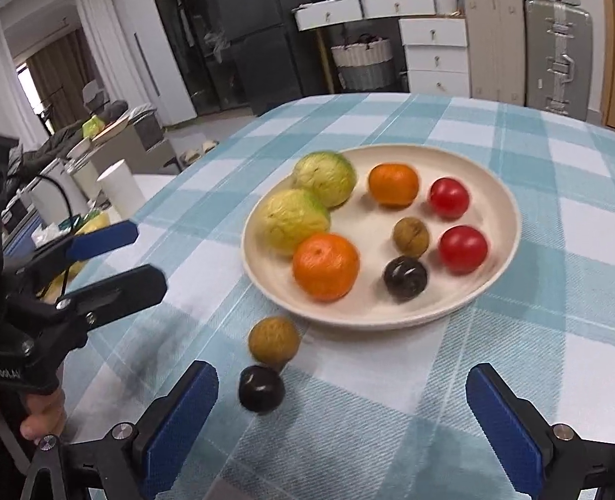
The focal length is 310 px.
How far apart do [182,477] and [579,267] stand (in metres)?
0.300

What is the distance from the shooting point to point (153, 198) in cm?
43.0

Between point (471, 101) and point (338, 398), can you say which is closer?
point (338, 398)

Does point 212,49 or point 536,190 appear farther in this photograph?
point 212,49

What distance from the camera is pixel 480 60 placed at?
1.240m

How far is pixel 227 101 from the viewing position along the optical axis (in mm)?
2589

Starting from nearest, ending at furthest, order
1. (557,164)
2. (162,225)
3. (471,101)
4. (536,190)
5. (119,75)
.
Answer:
(536,190) < (557,164) < (162,225) < (471,101) < (119,75)

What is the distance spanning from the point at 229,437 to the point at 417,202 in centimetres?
22.4

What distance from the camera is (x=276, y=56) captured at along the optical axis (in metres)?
1.850

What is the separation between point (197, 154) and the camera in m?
1.930

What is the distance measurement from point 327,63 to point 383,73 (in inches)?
16.75

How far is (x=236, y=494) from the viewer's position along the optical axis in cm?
12.1

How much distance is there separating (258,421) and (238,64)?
2494mm

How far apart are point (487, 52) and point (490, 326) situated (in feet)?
5.665

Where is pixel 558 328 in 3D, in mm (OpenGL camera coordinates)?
(149, -44, -135)

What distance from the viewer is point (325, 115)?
0.502m

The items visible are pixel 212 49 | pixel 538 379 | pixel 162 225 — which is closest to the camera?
pixel 538 379

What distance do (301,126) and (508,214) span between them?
382 mm

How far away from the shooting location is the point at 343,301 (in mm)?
193

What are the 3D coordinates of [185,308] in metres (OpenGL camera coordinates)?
(-0.101, -0.045, -0.235)

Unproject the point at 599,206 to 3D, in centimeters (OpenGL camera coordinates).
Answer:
(27.3, 5.2, -19.3)

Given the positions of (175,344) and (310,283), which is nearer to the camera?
(310,283)

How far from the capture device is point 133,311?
0.397 ft
